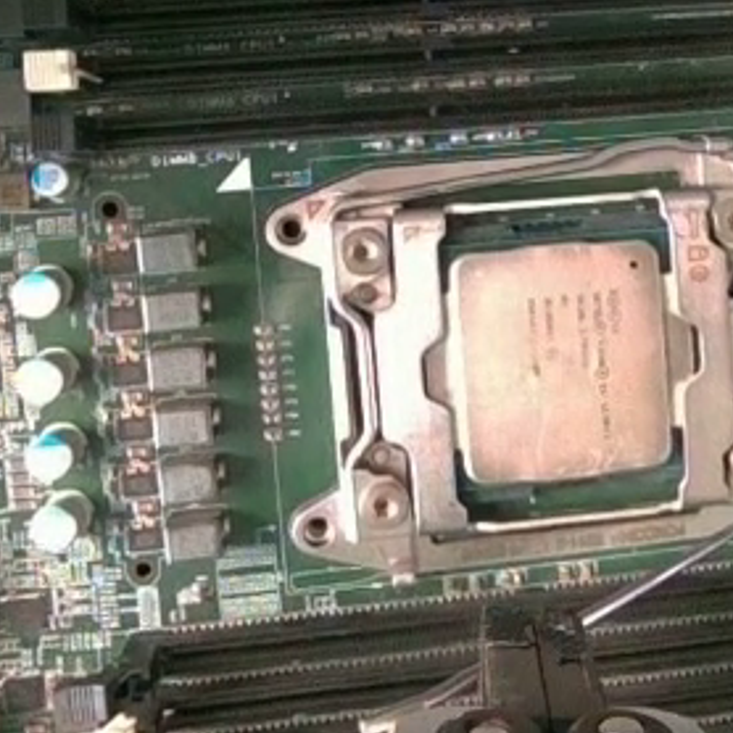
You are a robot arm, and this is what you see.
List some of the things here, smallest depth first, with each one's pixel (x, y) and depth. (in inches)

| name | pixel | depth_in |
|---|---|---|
| silver cylindrical capacitor | [54, 180] | 7.1 |
| silver cylindrical capacitor | [40, 291] | 7.1 |
| silver cylindrical capacitor | [43, 378] | 7.1 |
| silver cylindrical capacitor | [56, 449] | 7.1 |
| silver cylindrical capacitor | [64, 518] | 7.1 |

